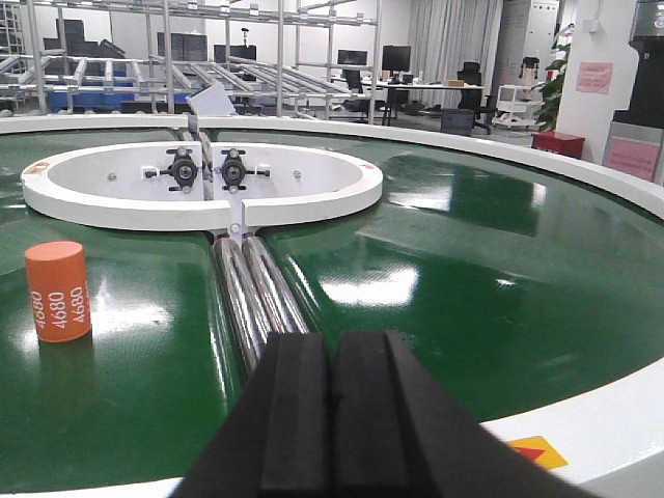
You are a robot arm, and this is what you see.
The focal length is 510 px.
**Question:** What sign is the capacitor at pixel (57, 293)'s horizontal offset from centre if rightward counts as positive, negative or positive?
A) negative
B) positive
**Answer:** A

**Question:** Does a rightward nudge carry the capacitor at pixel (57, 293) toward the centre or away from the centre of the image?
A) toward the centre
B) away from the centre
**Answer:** A

